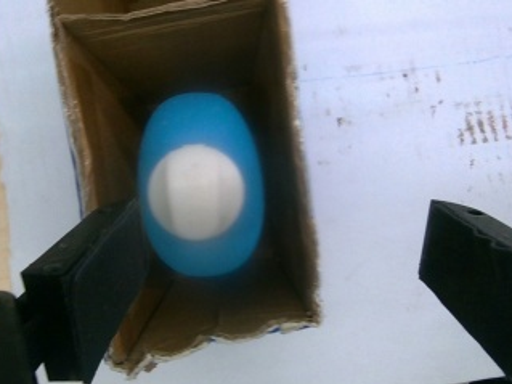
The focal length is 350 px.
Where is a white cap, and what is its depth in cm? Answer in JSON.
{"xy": [195, 188], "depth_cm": 11.3}
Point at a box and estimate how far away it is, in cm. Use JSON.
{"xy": [145, 50], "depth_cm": 19.0}
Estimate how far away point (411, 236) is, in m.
0.324
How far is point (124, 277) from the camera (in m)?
0.085
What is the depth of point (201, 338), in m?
0.159
